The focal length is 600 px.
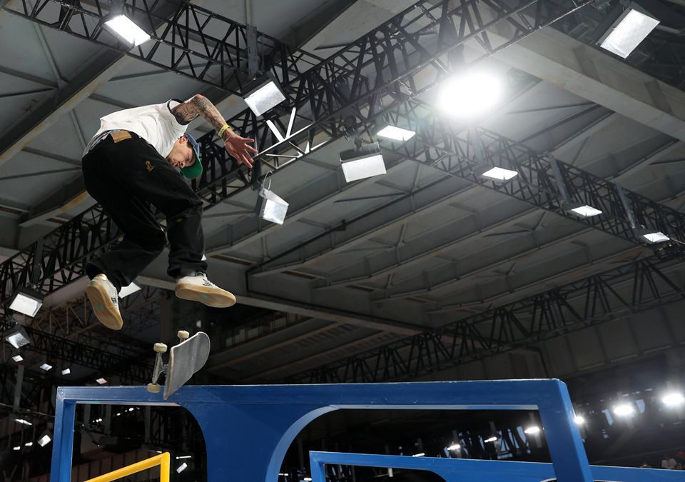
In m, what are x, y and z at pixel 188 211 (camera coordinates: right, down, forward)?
(-0.72, -0.14, 2.80)

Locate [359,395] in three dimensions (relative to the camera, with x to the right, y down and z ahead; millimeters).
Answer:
(51, 468, 1812)

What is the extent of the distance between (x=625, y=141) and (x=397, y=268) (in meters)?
5.85

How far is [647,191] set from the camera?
1422cm

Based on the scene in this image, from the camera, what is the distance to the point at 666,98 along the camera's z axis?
9.59 m

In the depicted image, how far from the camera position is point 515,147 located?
35.8ft

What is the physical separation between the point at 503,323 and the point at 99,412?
15.6m

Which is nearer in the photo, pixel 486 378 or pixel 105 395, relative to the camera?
pixel 105 395

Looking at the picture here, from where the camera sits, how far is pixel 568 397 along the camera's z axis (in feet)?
4.67

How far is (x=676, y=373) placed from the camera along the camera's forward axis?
57.9ft

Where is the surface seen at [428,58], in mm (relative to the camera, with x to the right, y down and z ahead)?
(1042, -2205, 7273)

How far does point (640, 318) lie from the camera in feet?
64.6

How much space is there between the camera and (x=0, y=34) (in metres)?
7.66

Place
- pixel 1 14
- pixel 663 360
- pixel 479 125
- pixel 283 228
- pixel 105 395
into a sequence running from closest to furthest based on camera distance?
pixel 105 395 → pixel 1 14 → pixel 479 125 → pixel 283 228 → pixel 663 360

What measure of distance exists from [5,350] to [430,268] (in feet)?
49.6

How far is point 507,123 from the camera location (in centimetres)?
1121

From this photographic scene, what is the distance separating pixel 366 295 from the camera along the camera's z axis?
666 inches

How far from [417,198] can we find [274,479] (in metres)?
11.2

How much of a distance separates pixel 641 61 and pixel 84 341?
22483 millimetres

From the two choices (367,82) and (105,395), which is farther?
(367,82)

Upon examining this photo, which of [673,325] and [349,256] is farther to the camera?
[673,325]

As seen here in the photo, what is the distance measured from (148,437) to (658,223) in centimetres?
1498

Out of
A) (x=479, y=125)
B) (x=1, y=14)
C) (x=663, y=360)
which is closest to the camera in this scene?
(x=1, y=14)
